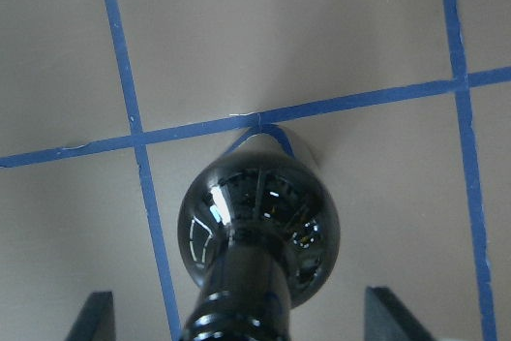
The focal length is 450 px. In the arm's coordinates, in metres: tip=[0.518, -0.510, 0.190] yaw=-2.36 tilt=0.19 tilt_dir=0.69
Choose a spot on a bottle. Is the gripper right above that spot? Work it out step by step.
Bottle: pixel (259, 224)
Where the gripper would land: (266, 192)
Gap right in the picture ≈ 0.007 m
Gap up in the picture ≈ 0.025 m, after correcting for the viewing angle (in raw pixels, the point is below the landing spot)
Picture right, in the arm's axes = (cos(yaw), sin(yaw)) = (cos(-2.36), sin(-2.36)) = (-0.710, -0.704)
Picture up, in the arm's axes = (-sin(yaw), cos(yaw)) = (0.704, -0.710)
Move = gap right × picture right + gap up × picture up = 0.007 × (-0.710, -0.704) + 0.025 × (0.704, -0.710) = (0.013, -0.023) m
Target = tip + move = (0.518, -0.510) + (0.013, -0.023) = (0.531, -0.533) m
Distance to move = √(0.013² + (-0.023)²) = 0.026 m
Lined up (within 0.02 m)? 0.026 ≥ 0.02, so no
